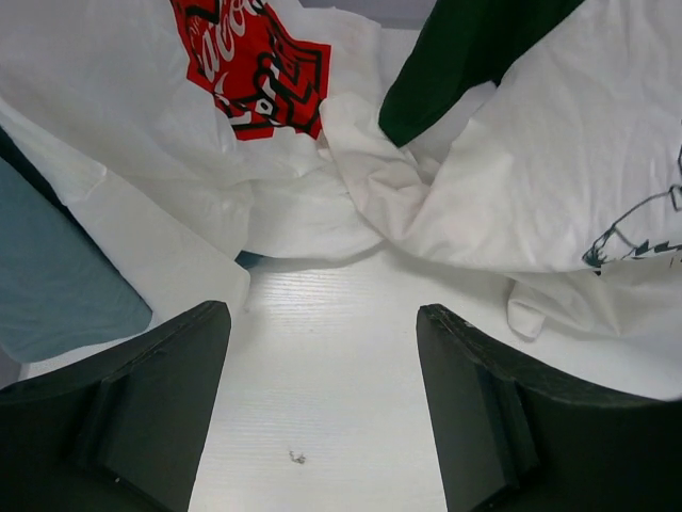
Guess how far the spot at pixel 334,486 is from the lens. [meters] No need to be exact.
0.41 meters.
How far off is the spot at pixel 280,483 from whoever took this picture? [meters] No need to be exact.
0.41 meters.
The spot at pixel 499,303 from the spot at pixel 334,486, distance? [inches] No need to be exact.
11 inches.
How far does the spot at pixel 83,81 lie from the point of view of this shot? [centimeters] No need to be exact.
20 centimeters.
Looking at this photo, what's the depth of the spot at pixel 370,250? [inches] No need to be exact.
19 inches.
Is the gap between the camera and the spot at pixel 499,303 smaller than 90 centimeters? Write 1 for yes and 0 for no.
1
